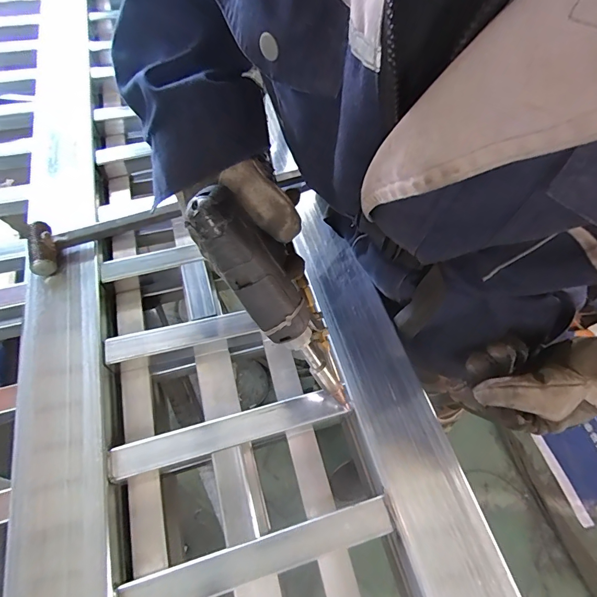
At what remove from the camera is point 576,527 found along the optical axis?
1055mm

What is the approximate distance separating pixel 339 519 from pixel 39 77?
34.98 inches

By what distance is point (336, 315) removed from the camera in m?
0.44

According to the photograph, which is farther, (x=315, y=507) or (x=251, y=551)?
(x=315, y=507)

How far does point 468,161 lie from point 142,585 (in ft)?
1.26

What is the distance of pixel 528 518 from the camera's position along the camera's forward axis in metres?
1.06

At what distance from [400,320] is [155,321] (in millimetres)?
306

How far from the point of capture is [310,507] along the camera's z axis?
373 millimetres

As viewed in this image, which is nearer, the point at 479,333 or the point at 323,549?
the point at 323,549

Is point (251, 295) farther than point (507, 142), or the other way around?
point (251, 295)

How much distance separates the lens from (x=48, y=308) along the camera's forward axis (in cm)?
43.9

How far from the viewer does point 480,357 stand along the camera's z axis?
0.40 metres

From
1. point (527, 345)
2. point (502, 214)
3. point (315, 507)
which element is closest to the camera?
point (502, 214)

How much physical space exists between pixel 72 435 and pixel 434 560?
408 millimetres

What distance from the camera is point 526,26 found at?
0.394ft

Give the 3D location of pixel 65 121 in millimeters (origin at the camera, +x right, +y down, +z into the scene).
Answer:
(-470, -357, 767)

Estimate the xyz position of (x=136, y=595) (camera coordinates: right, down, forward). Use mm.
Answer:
(-131, 240, 307)

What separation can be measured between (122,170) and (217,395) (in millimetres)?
388

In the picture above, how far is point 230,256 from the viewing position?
287 mm

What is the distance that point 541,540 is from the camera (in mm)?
1035

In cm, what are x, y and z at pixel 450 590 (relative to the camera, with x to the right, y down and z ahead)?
(12.5, 24.1, 31.3)

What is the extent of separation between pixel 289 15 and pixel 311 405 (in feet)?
1.07

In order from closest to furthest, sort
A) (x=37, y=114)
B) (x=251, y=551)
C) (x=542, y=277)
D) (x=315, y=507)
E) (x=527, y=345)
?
(x=542, y=277) → (x=251, y=551) → (x=315, y=507) → (x=527, y=345) → (x=37, y=114)
